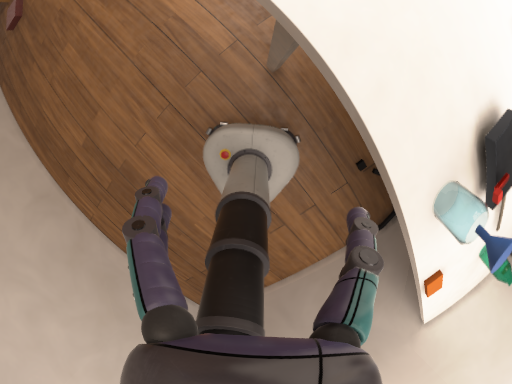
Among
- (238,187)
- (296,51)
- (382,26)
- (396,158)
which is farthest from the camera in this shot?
(296,51)

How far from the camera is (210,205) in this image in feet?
4.08

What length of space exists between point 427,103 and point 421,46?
84 millimetres

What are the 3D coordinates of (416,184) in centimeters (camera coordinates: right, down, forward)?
(26.2, -1.2, 26.0)

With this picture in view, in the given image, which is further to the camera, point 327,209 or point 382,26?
point 327,209

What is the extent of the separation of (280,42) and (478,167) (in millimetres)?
496

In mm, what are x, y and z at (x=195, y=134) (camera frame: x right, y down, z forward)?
(-326, -309, 1031)

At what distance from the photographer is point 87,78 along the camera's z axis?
82.8cm

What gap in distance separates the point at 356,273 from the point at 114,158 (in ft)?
4.72

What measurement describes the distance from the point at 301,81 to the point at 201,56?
516mm

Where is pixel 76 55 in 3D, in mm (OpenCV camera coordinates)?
(-1179, -897, 736)

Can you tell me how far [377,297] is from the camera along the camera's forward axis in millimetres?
925

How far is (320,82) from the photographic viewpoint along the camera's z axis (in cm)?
88.3

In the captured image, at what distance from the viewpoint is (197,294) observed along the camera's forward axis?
5.740 feet

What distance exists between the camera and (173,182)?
1.17 m

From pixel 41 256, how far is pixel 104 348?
0.80 m

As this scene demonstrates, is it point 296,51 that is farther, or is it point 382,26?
point 296,51

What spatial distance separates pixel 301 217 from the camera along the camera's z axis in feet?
4.17

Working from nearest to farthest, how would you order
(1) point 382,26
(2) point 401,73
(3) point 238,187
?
(1) point 382,26, (2) point 401,73, (3) point 238,187

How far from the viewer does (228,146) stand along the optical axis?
798mm

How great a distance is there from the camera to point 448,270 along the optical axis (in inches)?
15.29

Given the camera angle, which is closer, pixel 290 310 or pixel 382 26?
pixel 382 26

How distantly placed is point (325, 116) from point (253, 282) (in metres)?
0.92
